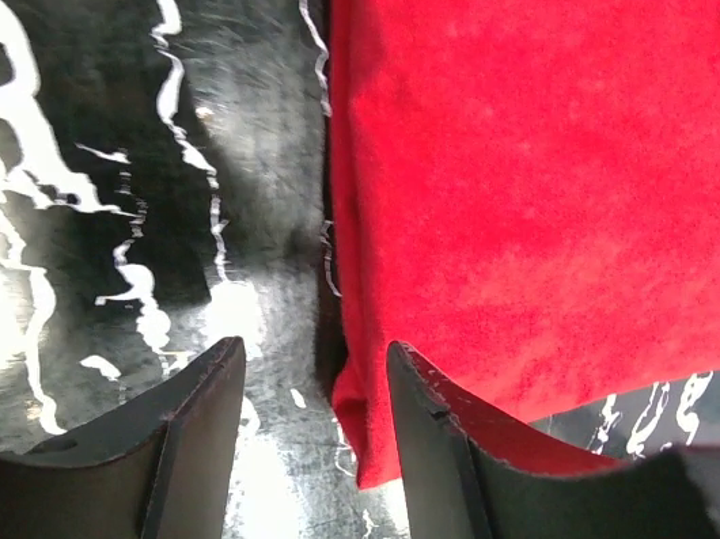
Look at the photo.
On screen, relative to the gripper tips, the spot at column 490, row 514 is lower.
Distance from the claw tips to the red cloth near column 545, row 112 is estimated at 9.9 cm.
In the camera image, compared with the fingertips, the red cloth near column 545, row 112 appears higher.
